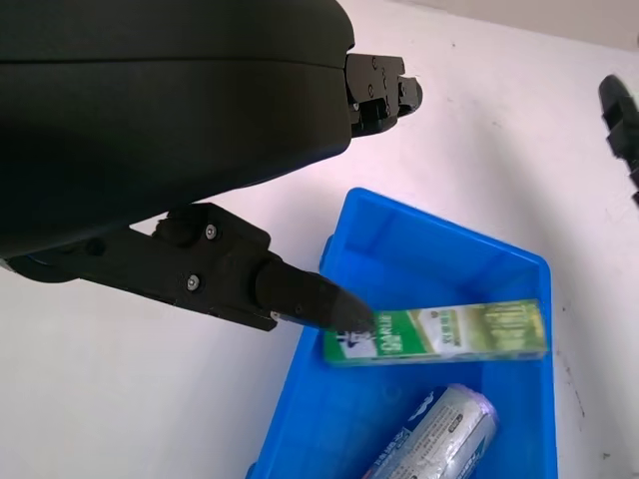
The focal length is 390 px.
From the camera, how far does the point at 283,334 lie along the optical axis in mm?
267

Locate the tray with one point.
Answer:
(439, 249)
